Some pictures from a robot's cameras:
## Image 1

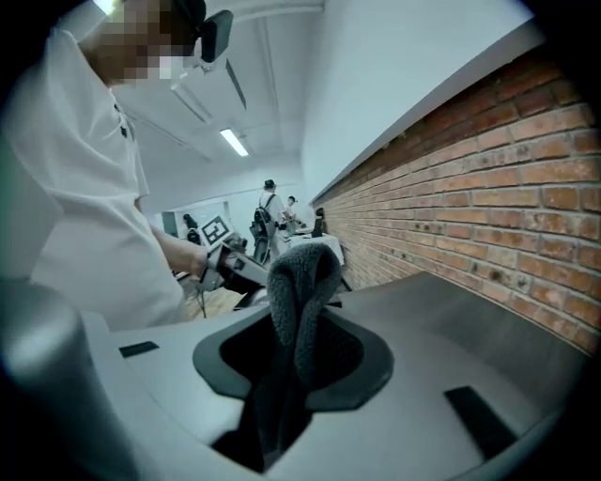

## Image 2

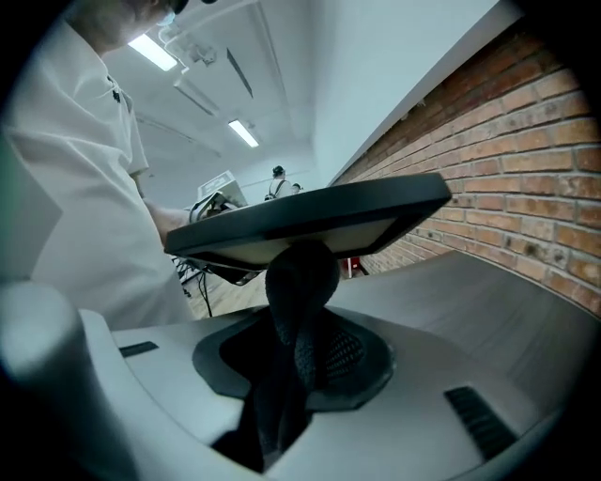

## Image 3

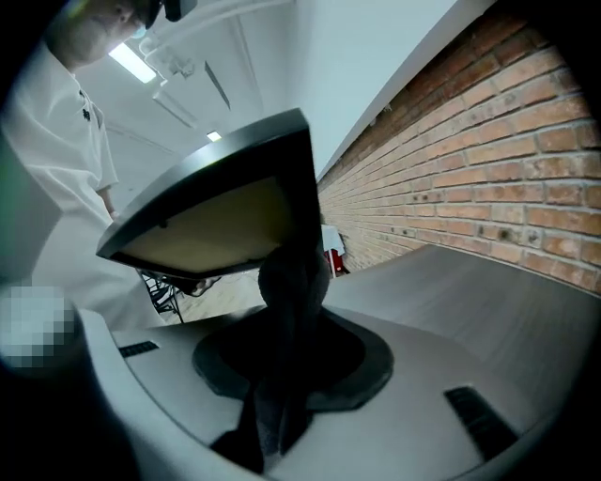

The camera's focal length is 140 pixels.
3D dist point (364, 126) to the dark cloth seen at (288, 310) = 1.01 metres.
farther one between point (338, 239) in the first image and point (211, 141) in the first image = Point (211, 141) in the first image.
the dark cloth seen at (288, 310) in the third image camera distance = 0.08 metres.
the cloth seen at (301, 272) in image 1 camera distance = 0.09 metres.
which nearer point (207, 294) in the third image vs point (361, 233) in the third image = Point (361, 233) in the third image.
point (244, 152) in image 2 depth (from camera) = 4.04 metres.
